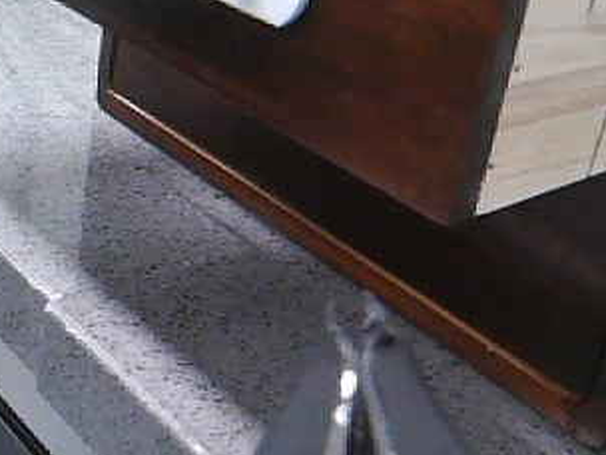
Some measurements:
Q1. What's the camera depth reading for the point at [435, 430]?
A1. 92 millimetres

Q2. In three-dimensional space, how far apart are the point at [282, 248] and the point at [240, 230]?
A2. 23 millimetres

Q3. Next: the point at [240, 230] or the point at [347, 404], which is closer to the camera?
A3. The point at [347, 404]

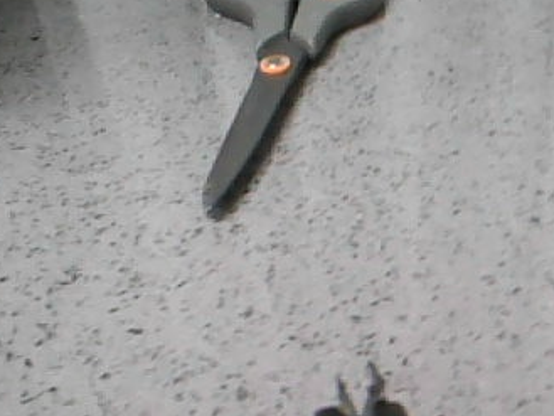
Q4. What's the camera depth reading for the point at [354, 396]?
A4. 175 millimetres

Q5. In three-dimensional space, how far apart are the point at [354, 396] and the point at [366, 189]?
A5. 80 millimetres

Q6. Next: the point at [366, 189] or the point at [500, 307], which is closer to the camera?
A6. The point at [500, 307]

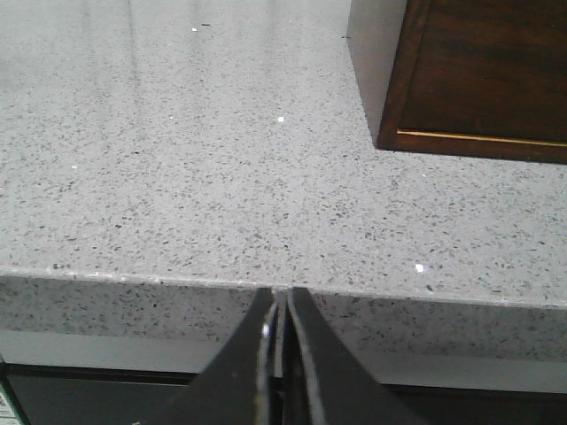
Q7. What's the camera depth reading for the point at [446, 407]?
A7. 232 millimetres

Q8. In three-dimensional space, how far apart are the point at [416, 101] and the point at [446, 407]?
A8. 173 millimetres

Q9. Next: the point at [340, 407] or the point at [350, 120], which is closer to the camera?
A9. The point at [340, 407]

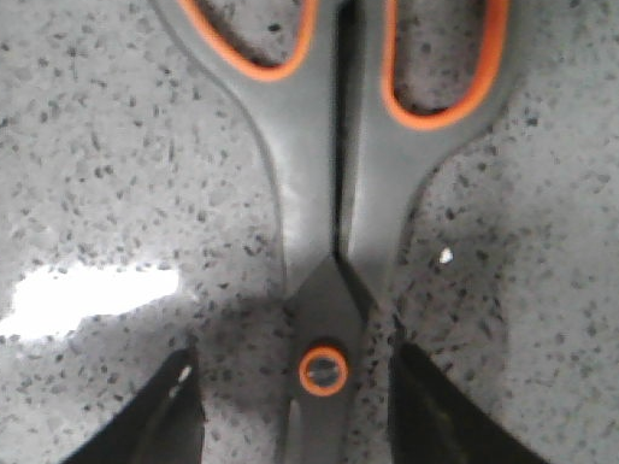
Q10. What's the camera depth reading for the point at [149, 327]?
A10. 133 millimetres

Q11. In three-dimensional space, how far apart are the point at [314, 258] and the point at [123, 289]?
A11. 44 millimetres

